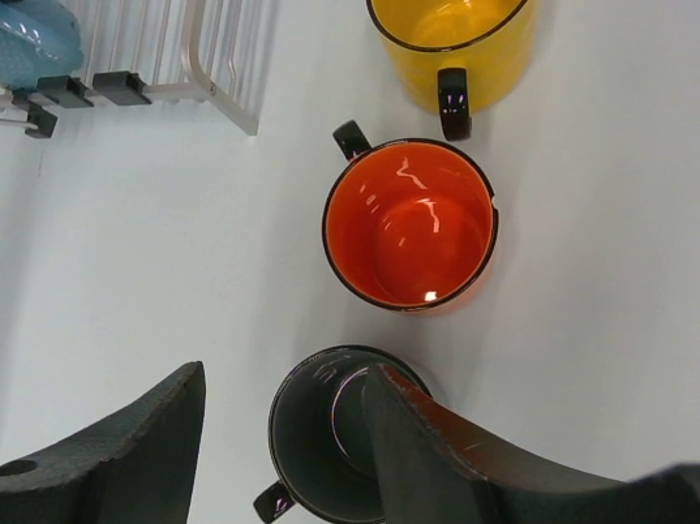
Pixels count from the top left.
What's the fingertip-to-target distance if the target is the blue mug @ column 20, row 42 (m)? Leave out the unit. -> 0.395
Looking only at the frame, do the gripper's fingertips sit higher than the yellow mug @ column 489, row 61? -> no
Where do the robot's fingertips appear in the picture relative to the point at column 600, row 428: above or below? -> above
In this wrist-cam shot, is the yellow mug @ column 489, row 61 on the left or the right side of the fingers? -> right
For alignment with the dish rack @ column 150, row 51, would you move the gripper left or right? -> left
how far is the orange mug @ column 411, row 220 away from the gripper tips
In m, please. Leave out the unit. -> 0.202
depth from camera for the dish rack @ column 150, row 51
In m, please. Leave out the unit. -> 0.438
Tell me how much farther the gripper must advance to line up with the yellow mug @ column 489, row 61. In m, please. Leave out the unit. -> 0.187
